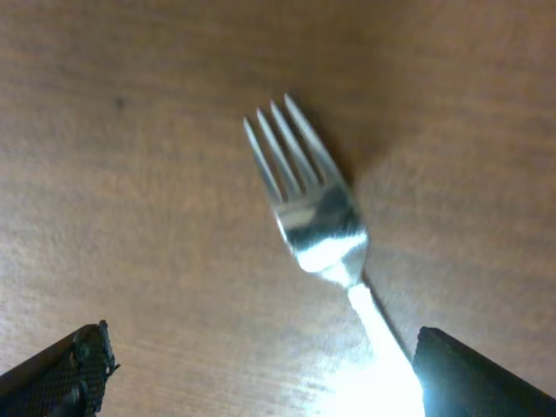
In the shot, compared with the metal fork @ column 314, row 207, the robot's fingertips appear lower.
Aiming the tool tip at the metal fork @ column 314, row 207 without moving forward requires 2.1cm to the right and 1.3cm up.
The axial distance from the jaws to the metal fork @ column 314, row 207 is 5.5cm.
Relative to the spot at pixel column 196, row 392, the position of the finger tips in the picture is higher.
